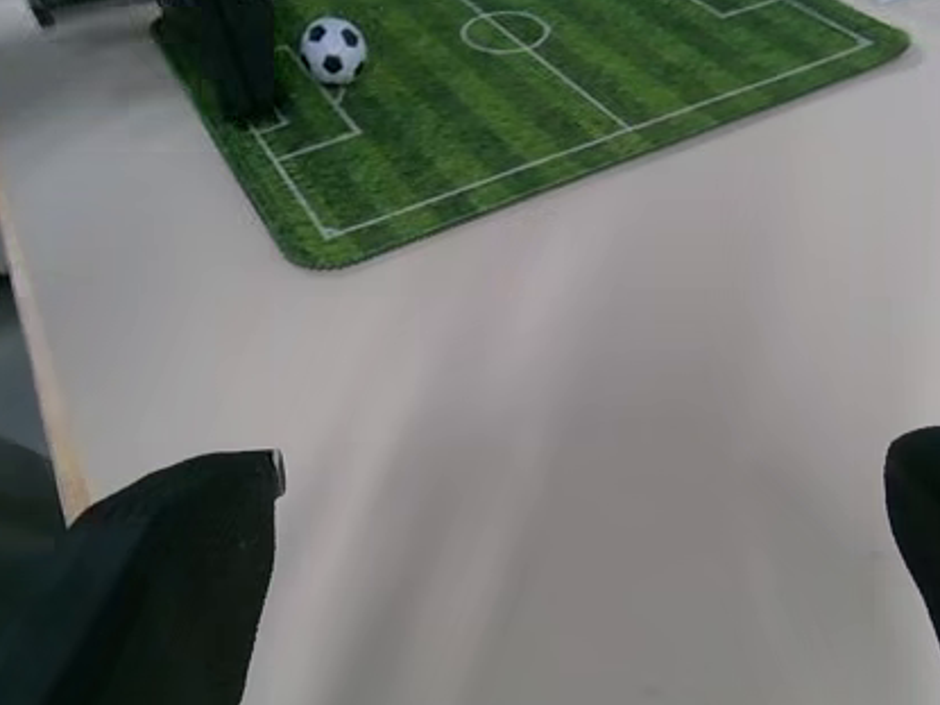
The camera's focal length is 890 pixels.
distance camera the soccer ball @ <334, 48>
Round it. 12 in.
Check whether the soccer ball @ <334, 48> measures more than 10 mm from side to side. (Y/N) Y.
